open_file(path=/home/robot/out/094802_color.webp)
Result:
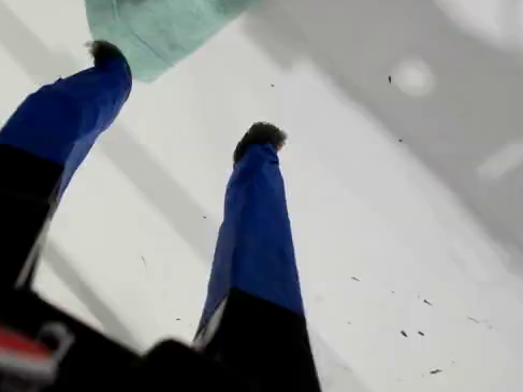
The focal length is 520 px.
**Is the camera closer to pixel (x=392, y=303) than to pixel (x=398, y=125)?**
No.

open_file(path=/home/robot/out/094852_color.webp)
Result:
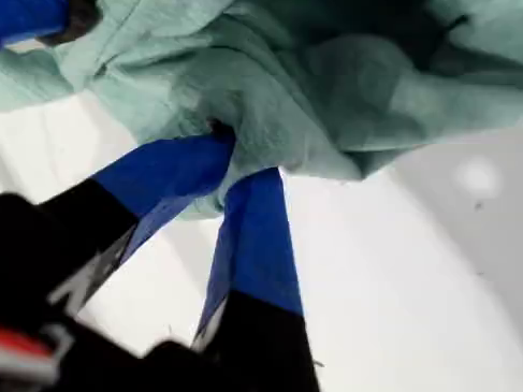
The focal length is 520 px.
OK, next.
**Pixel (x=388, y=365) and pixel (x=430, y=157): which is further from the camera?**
Pixel (x=388, y=365).

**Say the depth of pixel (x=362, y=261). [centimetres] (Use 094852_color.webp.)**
25.1 centimetres.

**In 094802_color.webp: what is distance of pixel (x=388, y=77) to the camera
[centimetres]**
21.3 centimetres.

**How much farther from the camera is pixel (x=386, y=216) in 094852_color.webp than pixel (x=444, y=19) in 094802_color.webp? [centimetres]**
4.3 centimetres.

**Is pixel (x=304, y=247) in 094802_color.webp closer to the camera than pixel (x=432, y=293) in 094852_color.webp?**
No.

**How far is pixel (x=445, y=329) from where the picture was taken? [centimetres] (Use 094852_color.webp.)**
24.1 centimetres.

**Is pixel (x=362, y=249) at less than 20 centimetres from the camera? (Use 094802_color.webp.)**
No.

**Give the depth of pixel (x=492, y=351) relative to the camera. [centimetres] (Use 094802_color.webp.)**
26.0 centimetres.

